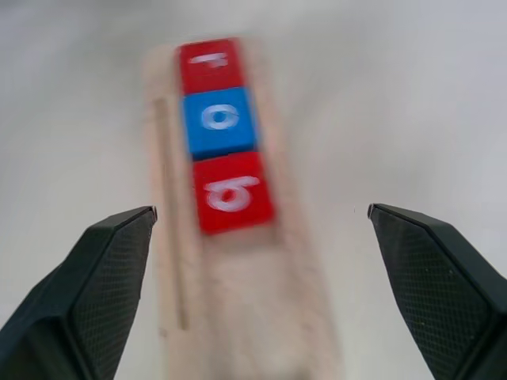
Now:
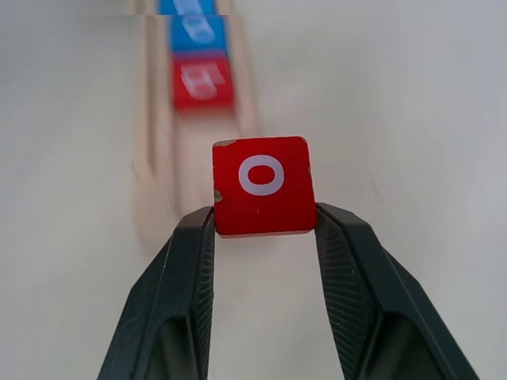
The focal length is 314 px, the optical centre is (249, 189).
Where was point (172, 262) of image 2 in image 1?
on the gripper
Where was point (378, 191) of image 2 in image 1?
hidden
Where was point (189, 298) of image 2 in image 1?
on the gripper
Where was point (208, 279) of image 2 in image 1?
on the gripper
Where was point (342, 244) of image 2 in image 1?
on the gripper
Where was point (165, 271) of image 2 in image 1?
on the gripper
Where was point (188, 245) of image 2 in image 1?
on the gripper
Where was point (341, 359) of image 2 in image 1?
on the gripper
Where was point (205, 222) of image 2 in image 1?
on the gripper
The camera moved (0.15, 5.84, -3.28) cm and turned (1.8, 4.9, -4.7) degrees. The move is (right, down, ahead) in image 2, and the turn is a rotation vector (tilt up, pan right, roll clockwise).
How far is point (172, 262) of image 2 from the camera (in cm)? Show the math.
Match in image 1: it moves with the camera, so can't triangulate
Depth by eye ≈ 6.8 cm
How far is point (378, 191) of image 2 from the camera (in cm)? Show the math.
Match in image 1: hidden, so can't triangulate
Depth by eye ≈ 17.4 cm
